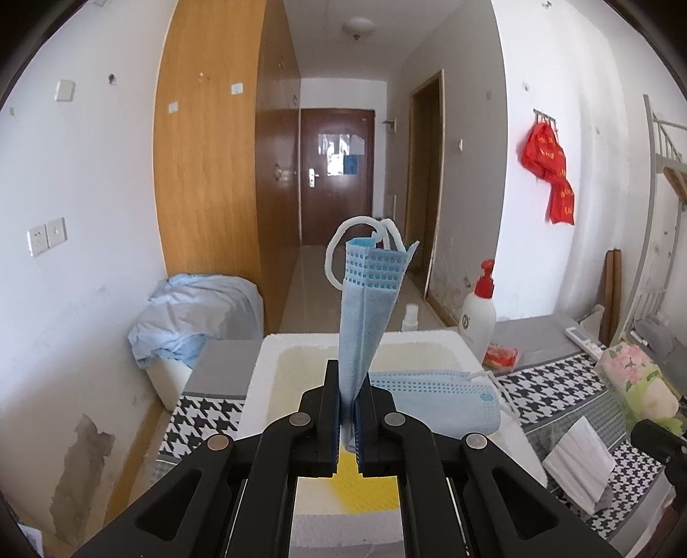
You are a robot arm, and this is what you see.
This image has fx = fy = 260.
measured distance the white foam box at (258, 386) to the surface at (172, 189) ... 1385mm
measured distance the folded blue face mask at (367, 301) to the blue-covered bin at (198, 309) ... 1173mm
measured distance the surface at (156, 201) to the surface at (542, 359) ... 1698mm
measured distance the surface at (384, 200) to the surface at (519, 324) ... 3393mm
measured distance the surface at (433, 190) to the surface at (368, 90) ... 2124mm
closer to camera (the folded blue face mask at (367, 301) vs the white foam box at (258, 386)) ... the folded blue face mask
